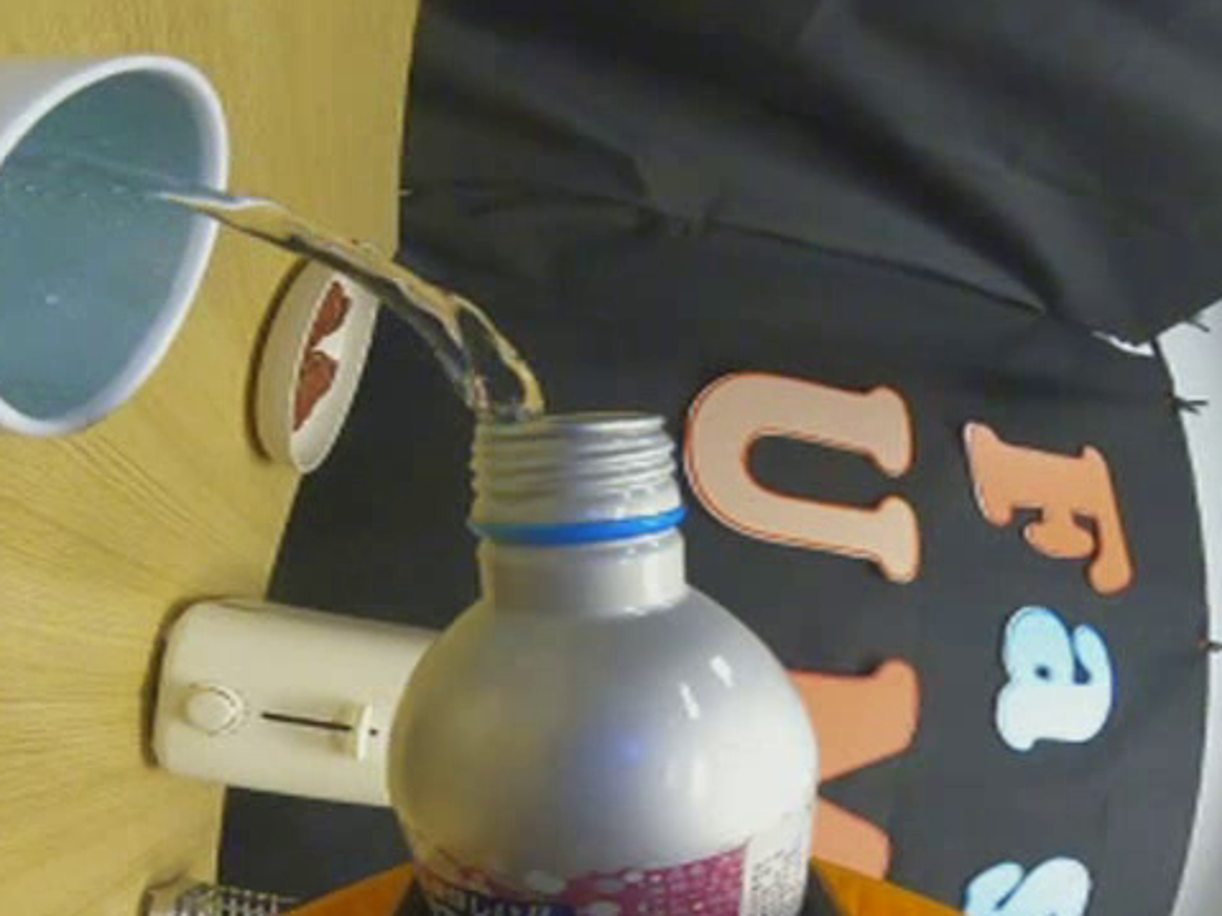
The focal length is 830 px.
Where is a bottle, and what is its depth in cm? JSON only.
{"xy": [605, 731], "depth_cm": 10.3}
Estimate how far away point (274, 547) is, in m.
0.726
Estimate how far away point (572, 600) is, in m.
0.108
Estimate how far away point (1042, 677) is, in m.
0.905
